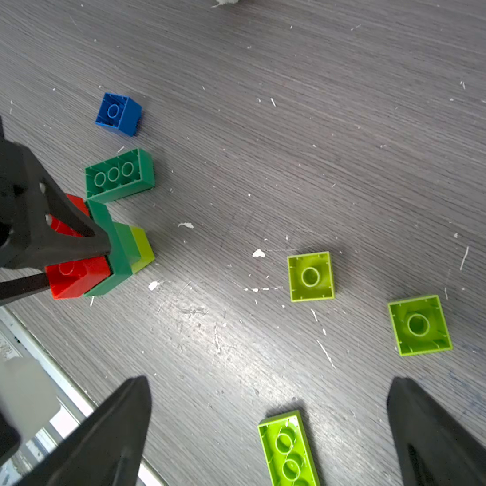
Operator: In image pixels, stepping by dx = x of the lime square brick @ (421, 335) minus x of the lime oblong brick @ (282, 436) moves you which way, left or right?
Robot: Right.
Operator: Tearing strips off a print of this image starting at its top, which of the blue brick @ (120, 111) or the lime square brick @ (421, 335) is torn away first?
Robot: The blue brick.
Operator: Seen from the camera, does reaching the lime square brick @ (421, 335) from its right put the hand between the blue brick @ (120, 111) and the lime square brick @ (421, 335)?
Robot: No.
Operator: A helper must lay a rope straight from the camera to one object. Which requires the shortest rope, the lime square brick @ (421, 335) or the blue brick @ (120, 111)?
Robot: The lime square brick.
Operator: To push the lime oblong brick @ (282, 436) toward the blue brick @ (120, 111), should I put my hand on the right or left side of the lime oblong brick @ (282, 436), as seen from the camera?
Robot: Right.
